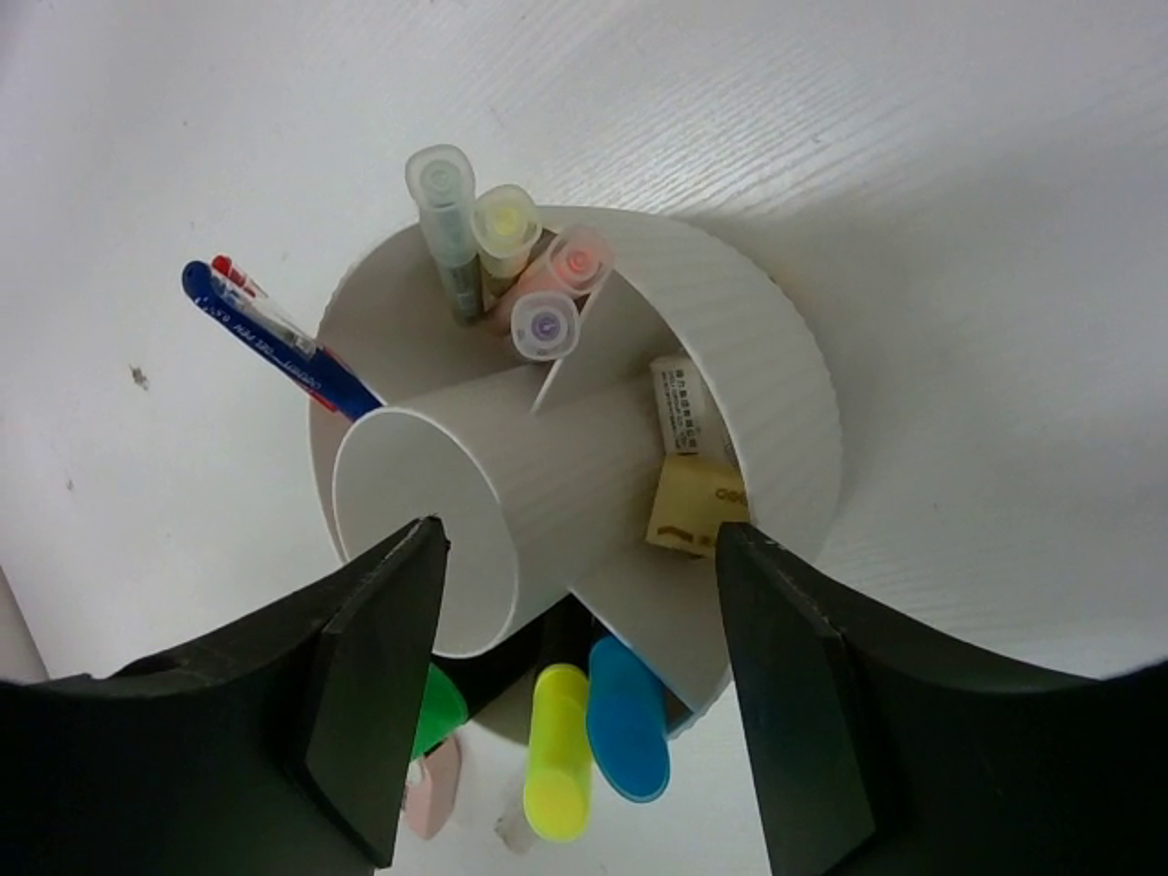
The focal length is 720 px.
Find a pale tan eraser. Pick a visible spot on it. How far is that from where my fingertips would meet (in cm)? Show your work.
Where the fingertips would meet: pixel (577, 535), depth: about 14.9 cm
Pale tan eraser: pixel (699, 491), depth: about 18.5 cm
Forward = object depth - fingertip depth = 18.5 - 14.9 = 3.6 cm
Right of the fingertips: about 3.1 cm
Down from the fingertips: about -0.6 cm
Total distance = sqrt(forward^2 + right^2 + down^2) = sqrt(3.6^2 + 3.1^2 + (-0.6)^2) = 4.8 cm
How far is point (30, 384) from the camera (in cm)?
60.3
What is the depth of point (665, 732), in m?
0.166
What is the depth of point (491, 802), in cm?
37.7
